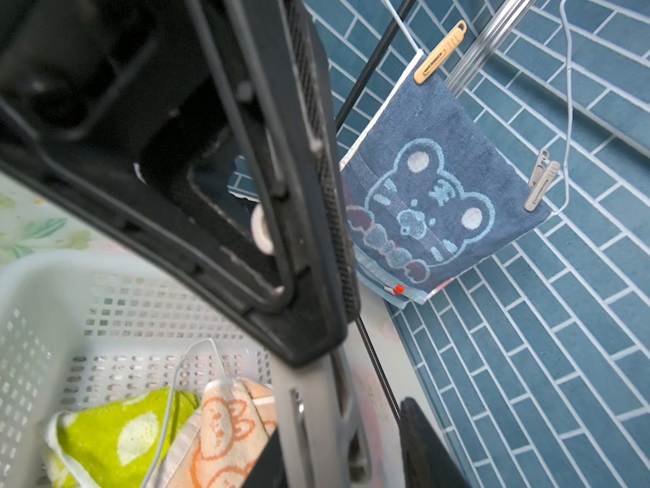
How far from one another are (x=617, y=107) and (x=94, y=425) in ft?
2.485

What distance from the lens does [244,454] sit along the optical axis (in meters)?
0.264

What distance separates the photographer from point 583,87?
0.437 meters

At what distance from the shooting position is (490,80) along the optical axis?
56.8 cm

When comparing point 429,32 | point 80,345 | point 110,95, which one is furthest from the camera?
point 429,32

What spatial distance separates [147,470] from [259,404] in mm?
105

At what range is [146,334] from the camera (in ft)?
1.067

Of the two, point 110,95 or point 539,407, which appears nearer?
point 110,95

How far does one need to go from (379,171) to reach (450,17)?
15.83 inches

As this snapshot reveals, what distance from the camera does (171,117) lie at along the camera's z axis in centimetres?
6.5

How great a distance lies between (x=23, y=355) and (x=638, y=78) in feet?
2.583

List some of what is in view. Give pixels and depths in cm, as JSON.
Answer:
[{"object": "blue tiger towel", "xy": [430, 189], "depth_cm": 35.2}]

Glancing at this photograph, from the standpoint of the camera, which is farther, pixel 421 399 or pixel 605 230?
pixel 421 399

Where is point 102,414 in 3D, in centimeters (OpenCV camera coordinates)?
(-20.2, 14.5, 26.3)

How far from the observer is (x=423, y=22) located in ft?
1.705

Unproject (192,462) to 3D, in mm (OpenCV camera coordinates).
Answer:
(-118, 182, 250)

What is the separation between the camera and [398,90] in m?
0.311

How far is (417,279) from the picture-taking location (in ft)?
1.333
